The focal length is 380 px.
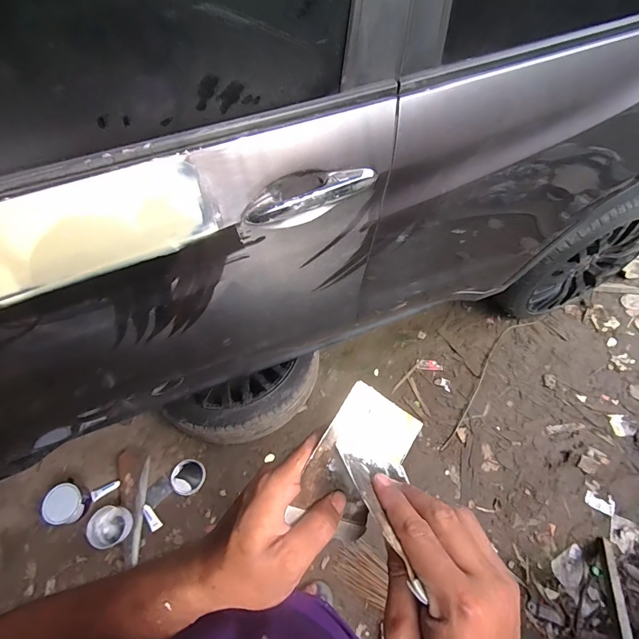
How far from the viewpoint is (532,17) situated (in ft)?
2.30

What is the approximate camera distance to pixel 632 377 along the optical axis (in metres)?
1.61

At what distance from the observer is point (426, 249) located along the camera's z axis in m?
1.19

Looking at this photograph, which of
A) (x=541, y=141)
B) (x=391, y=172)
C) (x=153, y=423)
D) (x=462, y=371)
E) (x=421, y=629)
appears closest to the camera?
(x=421, y=629)

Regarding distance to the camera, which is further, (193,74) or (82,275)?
(82,275)

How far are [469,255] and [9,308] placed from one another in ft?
3.85

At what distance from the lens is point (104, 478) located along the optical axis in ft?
4.60

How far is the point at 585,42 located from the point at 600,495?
56.63 inches

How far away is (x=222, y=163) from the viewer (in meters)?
0.62

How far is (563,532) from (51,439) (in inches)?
67.54

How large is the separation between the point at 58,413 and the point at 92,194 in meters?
0.69

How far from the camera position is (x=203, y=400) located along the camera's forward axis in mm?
1308

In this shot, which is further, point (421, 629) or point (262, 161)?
point (262, 161)

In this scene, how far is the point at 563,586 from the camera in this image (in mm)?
1223

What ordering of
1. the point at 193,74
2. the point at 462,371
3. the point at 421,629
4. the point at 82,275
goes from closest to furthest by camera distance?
the point at 421,629 → the point at 193,74 → the point at 82,275 → the point at 462,371

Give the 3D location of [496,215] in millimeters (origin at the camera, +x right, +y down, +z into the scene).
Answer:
(519, -305, 1115)

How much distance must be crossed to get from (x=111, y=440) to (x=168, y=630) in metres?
1.44

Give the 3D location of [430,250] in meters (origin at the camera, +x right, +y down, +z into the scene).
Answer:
(0.348, -0.218, 1.195)

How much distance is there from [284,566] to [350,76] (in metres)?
0.68

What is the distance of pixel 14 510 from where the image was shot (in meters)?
1.38

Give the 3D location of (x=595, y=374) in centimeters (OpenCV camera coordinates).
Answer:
(119.0, 23.9, 163.4)

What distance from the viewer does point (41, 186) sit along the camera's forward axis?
571 millimetres

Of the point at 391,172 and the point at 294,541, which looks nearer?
the point at 294,541
